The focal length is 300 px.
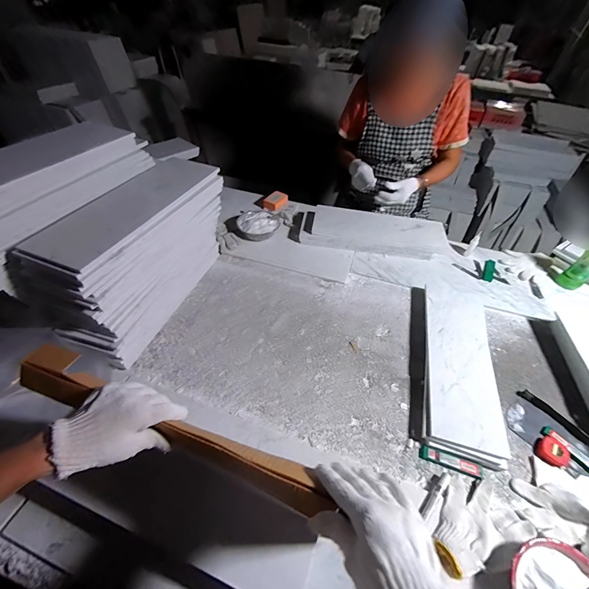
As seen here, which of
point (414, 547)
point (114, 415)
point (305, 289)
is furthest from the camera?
point (305, 289)

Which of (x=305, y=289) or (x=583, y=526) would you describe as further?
(x=305, y=289)

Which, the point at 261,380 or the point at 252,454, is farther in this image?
the point at 261,380

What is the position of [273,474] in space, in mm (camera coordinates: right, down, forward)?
(-24, 210, 345)

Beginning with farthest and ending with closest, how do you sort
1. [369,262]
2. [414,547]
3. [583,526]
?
[369,262] → [583,526] → [414,547]

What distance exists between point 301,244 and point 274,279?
0.190m

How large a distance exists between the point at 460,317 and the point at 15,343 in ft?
3.595

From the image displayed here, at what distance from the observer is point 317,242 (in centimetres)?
104.0

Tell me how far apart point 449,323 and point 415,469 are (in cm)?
38.3

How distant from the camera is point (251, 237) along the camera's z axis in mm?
1041

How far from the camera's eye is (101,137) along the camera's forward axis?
0.792 meters

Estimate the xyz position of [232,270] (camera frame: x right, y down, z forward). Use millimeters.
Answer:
(-205, -78, 969)

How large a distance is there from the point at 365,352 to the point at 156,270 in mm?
561

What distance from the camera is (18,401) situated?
64.0 cm

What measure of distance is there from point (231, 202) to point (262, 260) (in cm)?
40.6

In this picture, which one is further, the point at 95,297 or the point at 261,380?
the point at 261,380

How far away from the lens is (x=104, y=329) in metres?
0.615

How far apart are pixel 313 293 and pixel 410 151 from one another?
70.2cm

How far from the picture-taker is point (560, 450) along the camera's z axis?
61.7 cm

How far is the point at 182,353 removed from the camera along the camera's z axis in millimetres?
751

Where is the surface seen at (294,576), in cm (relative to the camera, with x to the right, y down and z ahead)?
(0.0, 41.5, 43.5)

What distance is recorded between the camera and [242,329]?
0.807 m

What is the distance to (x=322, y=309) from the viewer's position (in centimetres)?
86.7
